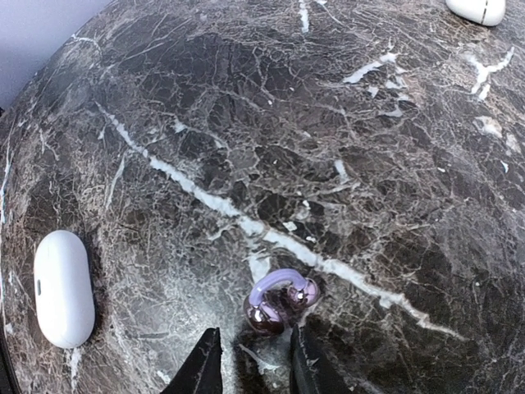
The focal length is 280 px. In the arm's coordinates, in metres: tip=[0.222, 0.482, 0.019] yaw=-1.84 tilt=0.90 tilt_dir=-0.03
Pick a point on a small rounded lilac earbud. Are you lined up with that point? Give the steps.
Small rounded lilac earbud: pixel (265, 319)
Going straight down, the gripper lands at: (261, 338)
Error right in the image: about 0.003 m
Error up in the image: about 0.008 m
Image right, in the arm's axes = (cos(yaw), sin(yaw)) = (cos(-1.84), sin(-1.84)) = (-0.266, -0.964)
Image up, in the arm's axes = (-sin(yaw), cos(yaw)) = (0.964, -0.266)
Move = error right * image right + error up * image up = 0.003 * (-0.266, -0.964) + 0.008 * (0.964, -0.266) = (0.007, -0.005) m
Target = tip + move = (0.222, 0.482) + (0.007, -0.005) = (0.229, 0.477) m
Length of the move = sqrt(0.007^2 + (-0.005)^2) = 0.009 m
Lined up (within 0.02 m)? 0.009 < 0.02, so yes
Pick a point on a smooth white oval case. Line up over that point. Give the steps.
Smooth white oval case: pixel (62, 281)
Going straight down, the gripper lands at: (261, 338)
Error right in the image: about -0.098 m
Error up in the image: about 0.018 m
Image right, in the arm's axes = (cos(yaw), sin(yaw)) = (cos(-1.84), sin(-1.84)) = (-0.266, -0.964)
Image up, in the arm's axes = (-sin(yaw), cos(yaw)) = (0.964, -0.266)
Move = error right * image right + error up * image up = -0.098 * (-0.266, -0.964) + 0.018 * (0.964, -0.266) = (0.043, 0.090) m
Target = tip + move = (0.222, 0.482) + (0.043, 0.090) = (0.265, 0.572) m
Length of the move = sqrt(0.043^2 + 0.090^2) = 0.100 m
Already lined up (within 0.02 m)? 0.100 >= 0.02, so no
